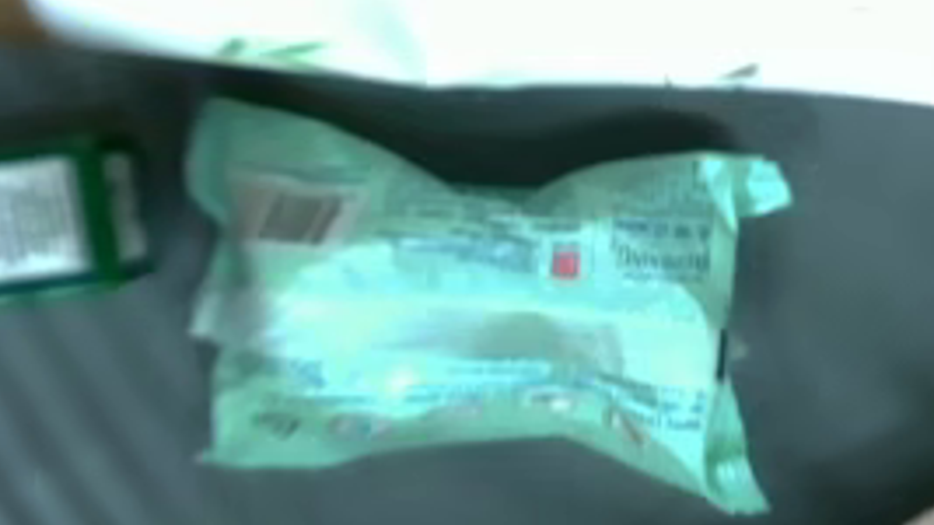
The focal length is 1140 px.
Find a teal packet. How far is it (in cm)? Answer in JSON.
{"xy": [428, 313], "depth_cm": 22.2}
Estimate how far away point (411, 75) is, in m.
0.225
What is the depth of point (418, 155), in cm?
25.2
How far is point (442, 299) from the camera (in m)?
0.222
